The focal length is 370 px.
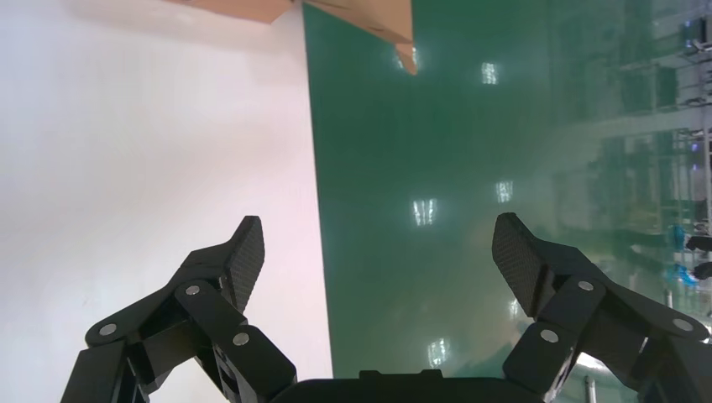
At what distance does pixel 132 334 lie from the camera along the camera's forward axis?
0.086 metres

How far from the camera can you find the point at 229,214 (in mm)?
346

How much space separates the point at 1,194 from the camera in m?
0.246

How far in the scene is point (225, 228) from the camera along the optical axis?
344 millimetres
